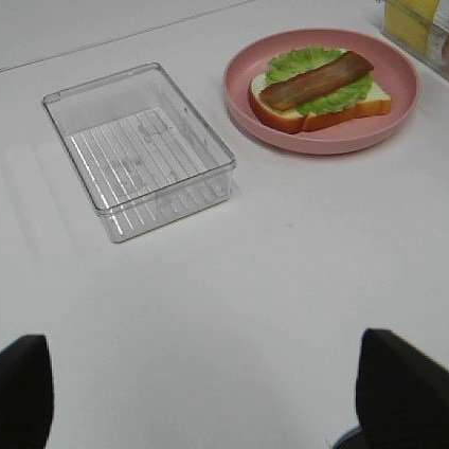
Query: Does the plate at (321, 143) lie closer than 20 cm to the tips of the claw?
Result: no
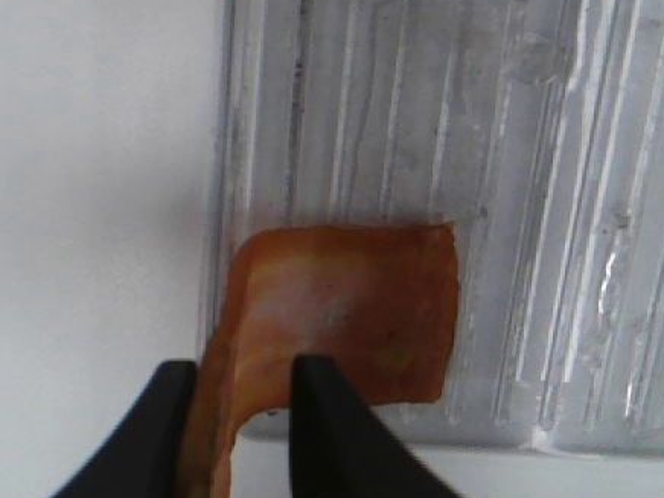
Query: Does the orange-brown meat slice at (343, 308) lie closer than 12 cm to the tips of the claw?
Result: yes
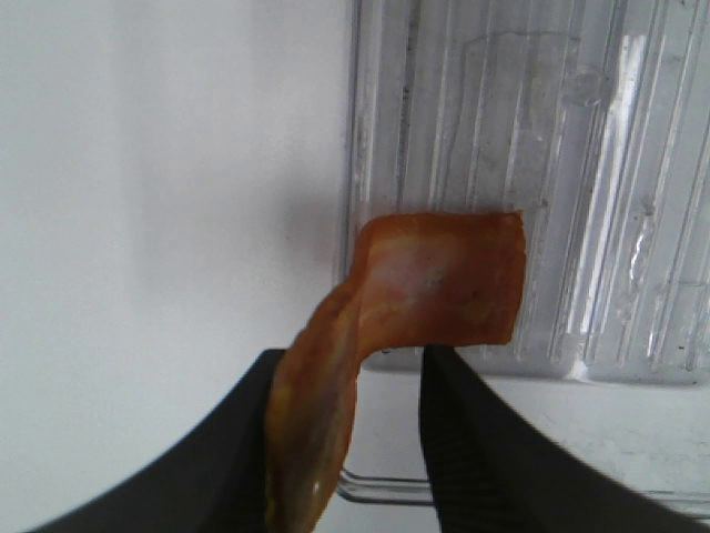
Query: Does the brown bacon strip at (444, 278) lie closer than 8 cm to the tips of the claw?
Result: yes
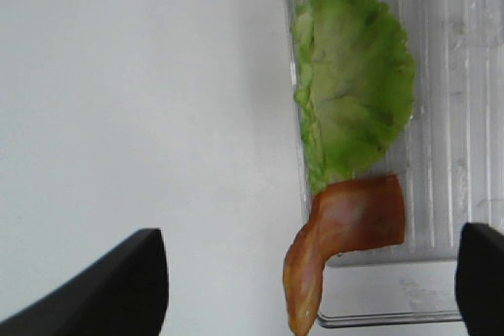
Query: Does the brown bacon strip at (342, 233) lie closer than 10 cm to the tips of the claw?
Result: no
